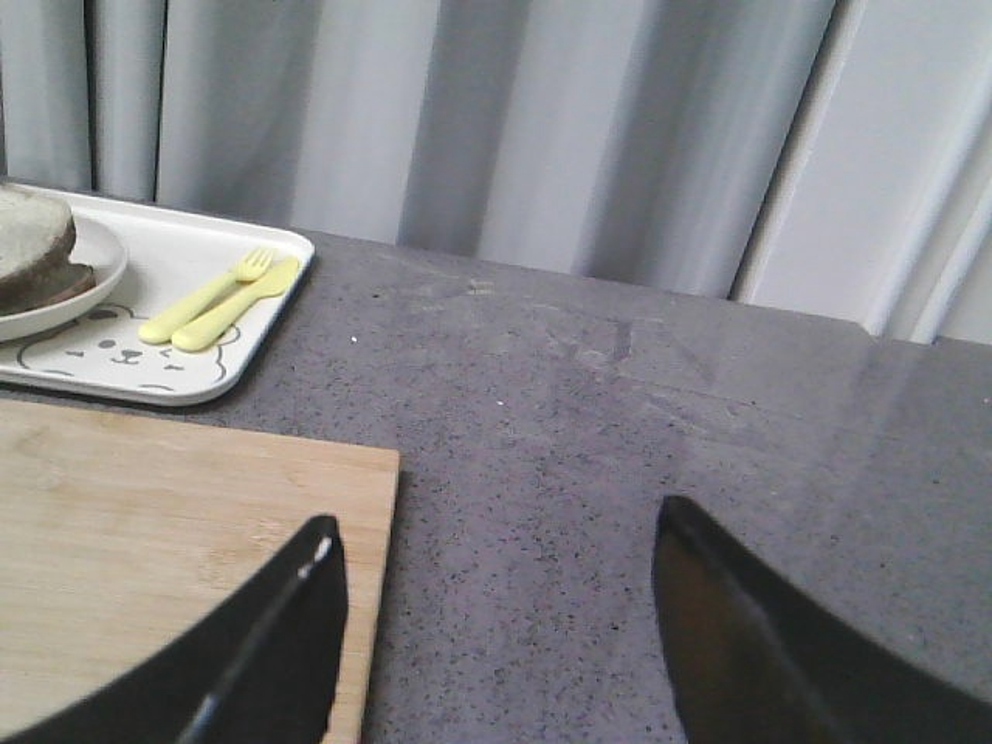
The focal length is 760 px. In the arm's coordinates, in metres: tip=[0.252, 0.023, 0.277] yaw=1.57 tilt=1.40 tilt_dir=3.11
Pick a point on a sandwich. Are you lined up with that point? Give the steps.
Sandwich: pixel (33, 258)
Where the gripper would land if lowered straight down: below the picture
Error right in the picture ≈ -0.254 m
Error up in the picture ≈ 0.334 m
Picture right, in the arm's axes = (cos(yaw), sin(yaw)) = (cos(1.57), sin(1.57)) = (0.001, 1.000)
Picture up, in the arm's axes = (-sin(yaw), cos(yaw)) = (-1.000, 0.001)
Move = error right · picture right + error up · picture up = -0.254 · (0.001, 1.000) + 0.334 · (-1.000, 0.001) = (-0.334, -0.254) m
Goal = tip + move = (0.252, 0.023) + (-0.334, -0.254) = (-0.082, -0.231) m
Length of the move = √((-0.334)² + (-0.254)²) = 0.420 m
Lined up (within 0.02 m)? 0.420 ≥ 0.02, so no
